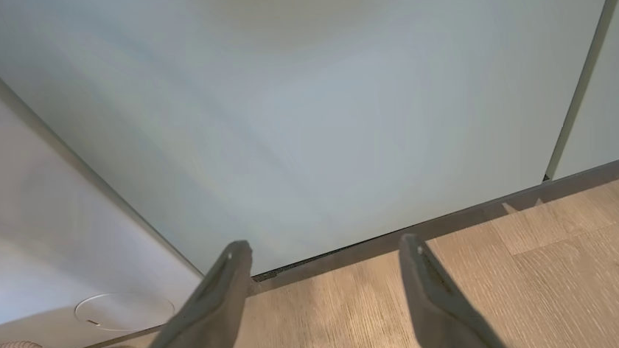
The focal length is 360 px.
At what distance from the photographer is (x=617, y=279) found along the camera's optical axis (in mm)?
402

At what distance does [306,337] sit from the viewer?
0.46 meters

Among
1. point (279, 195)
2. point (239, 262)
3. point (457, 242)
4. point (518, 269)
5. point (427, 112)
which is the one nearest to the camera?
point (239, 262)

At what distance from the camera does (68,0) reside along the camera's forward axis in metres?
0.20

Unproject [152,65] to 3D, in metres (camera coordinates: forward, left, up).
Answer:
(0.236, 0.099, 0.067)

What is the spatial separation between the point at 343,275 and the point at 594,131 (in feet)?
1.13

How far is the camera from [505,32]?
0.26 metres

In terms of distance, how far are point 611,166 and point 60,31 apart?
0.66 meters

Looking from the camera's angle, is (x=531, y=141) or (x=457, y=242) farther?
(x=457, y=242)

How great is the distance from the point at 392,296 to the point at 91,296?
36.4 centimetres

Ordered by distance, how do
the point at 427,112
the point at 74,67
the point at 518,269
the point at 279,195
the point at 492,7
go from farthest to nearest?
the point at 518,269 → the point at 279,195 → the point at 427,112 → the point at 492,7 → the point at 74,67

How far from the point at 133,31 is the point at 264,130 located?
0.11 meters

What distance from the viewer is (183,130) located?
0.899ft

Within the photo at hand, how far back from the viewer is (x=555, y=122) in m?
0.34

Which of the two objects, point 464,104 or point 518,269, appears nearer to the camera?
point 464,104

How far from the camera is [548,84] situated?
305 millimetres

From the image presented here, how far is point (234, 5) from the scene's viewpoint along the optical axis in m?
0.22

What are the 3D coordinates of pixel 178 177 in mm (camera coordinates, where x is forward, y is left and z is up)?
(304, 108, -4)

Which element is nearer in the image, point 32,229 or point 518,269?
point 32,229

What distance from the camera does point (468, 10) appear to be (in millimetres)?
247

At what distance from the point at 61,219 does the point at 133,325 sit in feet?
0.76

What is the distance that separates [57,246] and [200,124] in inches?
7.77

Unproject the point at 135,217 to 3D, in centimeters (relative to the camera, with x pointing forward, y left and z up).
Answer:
(33.3, 15.9, -4.1)
